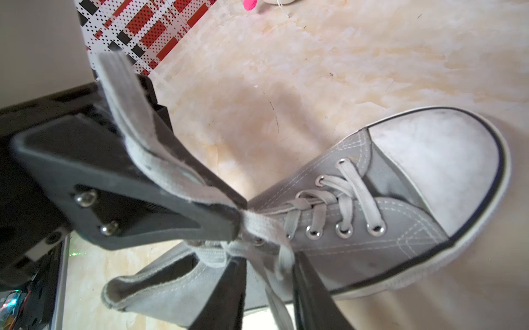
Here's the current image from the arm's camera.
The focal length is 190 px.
**how far to strafe and how far to raise or lower to aim at the shoe at pixel (372, 245)
Report lengths in cm.**
right by 6 cm; up by 1 cm

